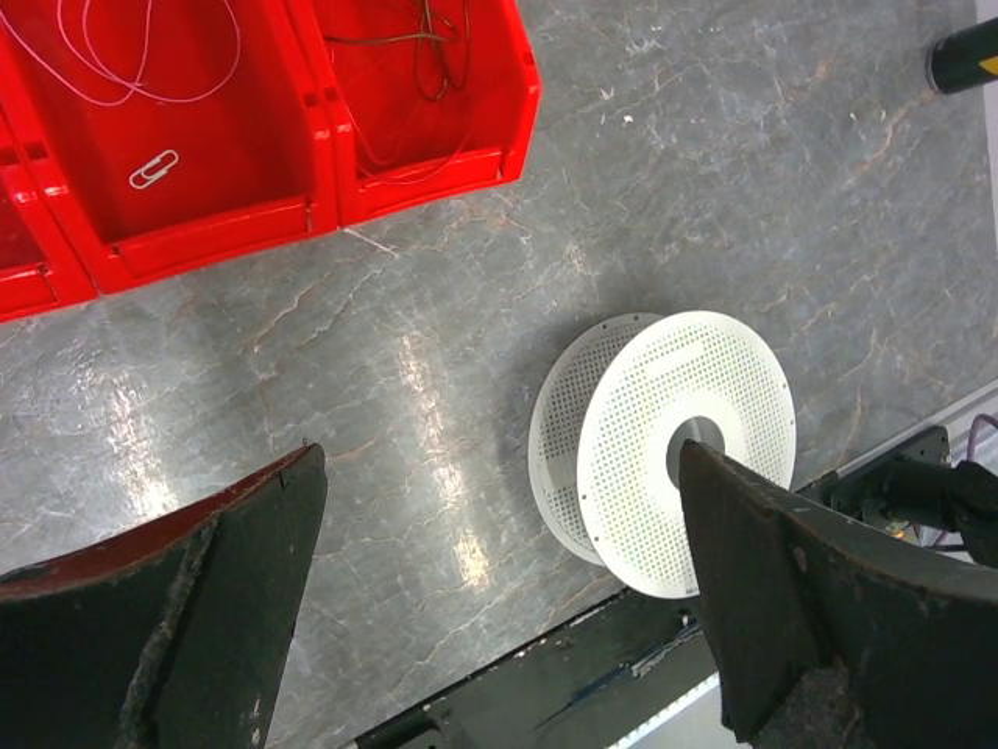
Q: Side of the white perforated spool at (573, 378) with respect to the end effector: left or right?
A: right
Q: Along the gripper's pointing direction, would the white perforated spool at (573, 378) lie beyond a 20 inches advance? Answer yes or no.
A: no
